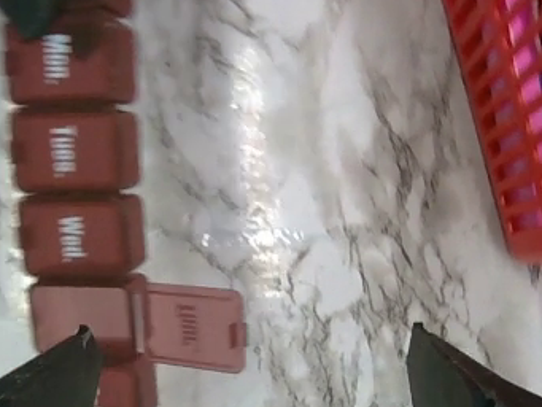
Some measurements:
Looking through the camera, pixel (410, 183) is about 14.2 in away.
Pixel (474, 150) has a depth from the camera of 14.5 in.
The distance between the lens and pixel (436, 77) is 14.9 in.
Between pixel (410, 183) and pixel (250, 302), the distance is 4.5 in.
